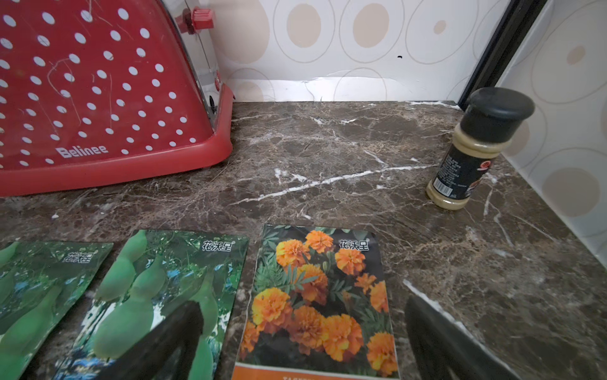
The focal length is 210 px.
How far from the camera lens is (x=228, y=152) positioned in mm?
263

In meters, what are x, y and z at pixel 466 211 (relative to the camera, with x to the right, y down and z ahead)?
(0.175, 0.022, 0.225)

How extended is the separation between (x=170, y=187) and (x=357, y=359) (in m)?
0.250

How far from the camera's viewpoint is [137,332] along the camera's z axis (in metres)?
0.154

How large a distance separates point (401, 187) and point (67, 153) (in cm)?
35.8

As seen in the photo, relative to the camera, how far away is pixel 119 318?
16.1 centimetres

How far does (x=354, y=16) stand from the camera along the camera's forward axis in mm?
345

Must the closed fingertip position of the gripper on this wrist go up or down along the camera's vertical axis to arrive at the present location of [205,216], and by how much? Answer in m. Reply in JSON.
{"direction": "up", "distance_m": 0.023}

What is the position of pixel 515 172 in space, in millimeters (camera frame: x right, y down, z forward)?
(263, -19, 261)

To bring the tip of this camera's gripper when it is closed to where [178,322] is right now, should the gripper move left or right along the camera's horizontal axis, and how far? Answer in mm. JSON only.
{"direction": "left", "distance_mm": 47}

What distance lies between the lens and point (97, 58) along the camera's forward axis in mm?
171

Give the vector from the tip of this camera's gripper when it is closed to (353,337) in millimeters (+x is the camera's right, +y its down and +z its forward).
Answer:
(37, 49, 58)

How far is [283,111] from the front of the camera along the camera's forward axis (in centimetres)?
36.5

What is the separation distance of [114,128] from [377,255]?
10.89 inches

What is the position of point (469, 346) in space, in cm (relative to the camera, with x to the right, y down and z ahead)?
(5.2, 4.5, 6.6)

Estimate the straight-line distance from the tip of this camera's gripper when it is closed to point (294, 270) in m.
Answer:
0.093

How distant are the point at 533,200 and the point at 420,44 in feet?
0.927

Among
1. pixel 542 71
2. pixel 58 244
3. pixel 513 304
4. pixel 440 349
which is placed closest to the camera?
pixel 440 349

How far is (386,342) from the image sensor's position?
151 millimetres

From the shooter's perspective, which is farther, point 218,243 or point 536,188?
point 536,188

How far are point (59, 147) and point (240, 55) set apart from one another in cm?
29.2

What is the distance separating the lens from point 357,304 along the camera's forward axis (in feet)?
0.551

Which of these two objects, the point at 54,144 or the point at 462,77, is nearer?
the point at 54,144

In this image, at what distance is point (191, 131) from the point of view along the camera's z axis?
9.08 inches

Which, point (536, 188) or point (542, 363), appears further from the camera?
point (536, 188)

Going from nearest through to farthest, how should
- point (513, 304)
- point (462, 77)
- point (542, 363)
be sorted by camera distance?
point (542, 363), point (513, 304), point (462, 77)

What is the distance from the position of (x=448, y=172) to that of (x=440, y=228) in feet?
0.173
